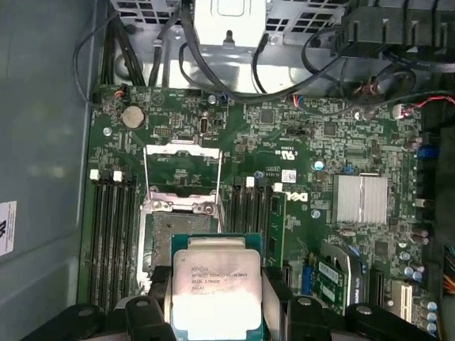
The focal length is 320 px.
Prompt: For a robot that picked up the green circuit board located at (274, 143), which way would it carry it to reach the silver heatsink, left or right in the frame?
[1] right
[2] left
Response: 1

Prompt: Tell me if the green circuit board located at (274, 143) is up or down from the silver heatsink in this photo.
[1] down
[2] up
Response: 2

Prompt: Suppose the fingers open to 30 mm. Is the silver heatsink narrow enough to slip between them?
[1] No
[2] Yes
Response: 1

